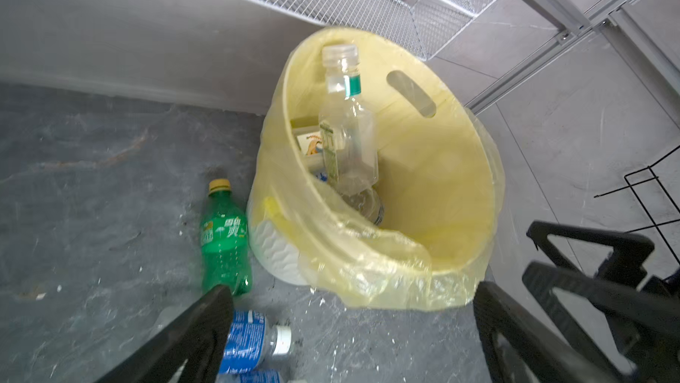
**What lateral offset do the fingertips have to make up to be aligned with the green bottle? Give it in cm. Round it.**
left: 18

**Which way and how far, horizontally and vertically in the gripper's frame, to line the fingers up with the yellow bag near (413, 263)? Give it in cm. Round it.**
right: 4, then down: 6

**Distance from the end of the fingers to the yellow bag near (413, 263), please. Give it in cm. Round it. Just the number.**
10

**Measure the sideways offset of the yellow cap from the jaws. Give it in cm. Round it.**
left: 21

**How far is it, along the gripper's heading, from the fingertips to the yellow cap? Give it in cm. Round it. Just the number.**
27

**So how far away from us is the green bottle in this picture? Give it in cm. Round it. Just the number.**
35

